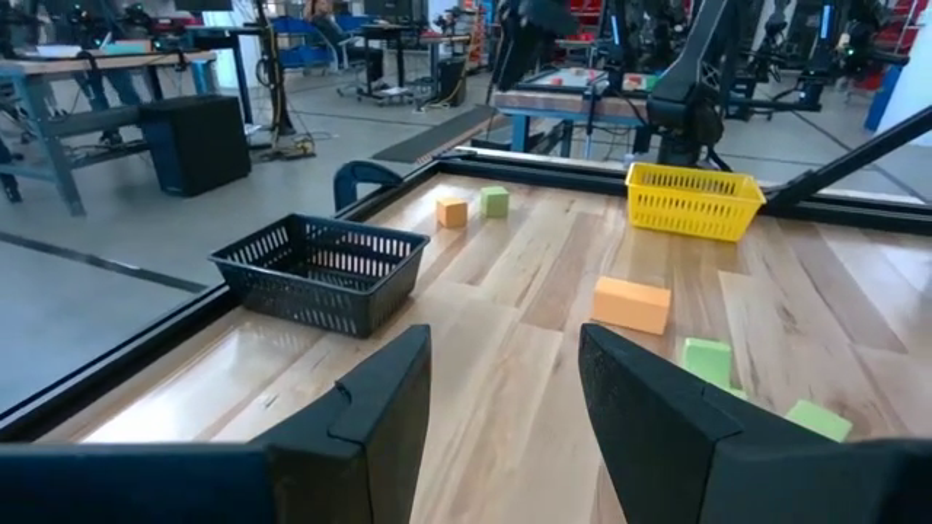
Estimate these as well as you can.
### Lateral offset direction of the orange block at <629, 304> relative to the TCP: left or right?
right

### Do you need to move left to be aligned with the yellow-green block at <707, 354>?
no

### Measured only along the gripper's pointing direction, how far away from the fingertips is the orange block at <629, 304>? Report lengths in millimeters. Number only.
260

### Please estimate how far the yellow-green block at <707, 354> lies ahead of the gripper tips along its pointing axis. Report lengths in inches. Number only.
7.5

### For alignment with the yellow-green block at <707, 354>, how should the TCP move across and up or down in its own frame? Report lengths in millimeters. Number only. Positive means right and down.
(154, 113)

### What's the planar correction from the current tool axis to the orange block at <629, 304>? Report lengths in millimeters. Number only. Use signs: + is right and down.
(122, 108)

